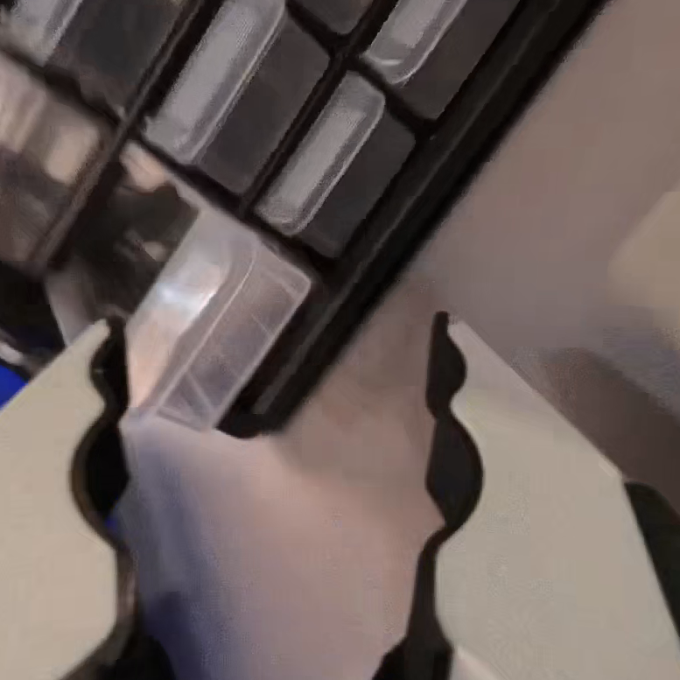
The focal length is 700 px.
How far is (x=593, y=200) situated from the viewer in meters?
0.22

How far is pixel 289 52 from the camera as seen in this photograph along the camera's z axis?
0.746 ft

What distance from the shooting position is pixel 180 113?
0.699ft

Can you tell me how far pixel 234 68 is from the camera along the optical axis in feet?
0.69

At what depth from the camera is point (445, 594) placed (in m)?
0.08

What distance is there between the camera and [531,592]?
7.7 centimetres

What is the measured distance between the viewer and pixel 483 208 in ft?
0.84

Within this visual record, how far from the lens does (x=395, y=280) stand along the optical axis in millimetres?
273
